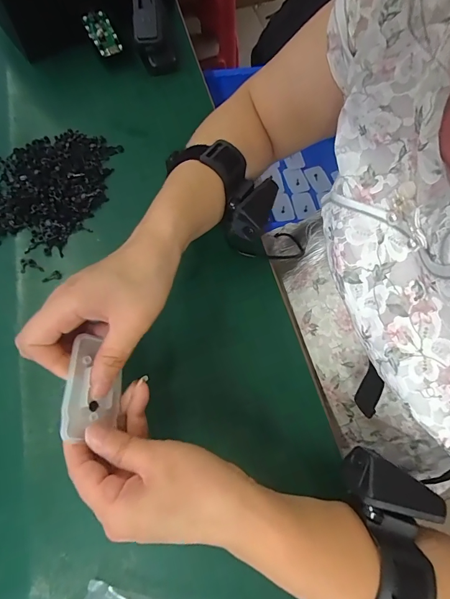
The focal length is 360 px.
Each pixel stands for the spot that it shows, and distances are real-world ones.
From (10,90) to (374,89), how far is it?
0.422 meters

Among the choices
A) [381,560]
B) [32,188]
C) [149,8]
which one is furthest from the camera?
[149,8]

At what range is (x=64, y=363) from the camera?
231 millimetres

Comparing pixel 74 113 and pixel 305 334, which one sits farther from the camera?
pixel 74 113

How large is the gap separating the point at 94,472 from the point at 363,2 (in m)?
0.329

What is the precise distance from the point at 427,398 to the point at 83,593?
0.268 m

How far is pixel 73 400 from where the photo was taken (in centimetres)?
22.9

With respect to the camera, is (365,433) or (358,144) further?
(365,433)

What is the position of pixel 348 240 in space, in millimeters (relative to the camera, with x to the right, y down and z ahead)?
(88, -43, 258)

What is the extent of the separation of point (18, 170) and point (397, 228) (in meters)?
0.371

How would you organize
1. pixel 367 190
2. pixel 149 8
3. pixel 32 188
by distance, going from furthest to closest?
1. pixel 149 8
2. pixel 32 188
3. pixel 367 190

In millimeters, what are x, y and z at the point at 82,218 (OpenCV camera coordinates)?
(-149, -85, 366)

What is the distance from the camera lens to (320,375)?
0.365 meters

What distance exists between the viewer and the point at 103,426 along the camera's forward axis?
231mm

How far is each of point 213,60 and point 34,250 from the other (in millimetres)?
1167

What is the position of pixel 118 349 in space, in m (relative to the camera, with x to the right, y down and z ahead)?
(-0.071, 0.033, 0.238)

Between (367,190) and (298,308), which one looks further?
(298,308)

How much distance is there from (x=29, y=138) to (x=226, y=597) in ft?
1.577

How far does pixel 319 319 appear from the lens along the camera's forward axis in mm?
362

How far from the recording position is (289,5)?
2.320ft

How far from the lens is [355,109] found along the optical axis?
238 millimetres

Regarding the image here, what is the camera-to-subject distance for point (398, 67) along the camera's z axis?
0.692ft

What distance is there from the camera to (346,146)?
25.8 cm
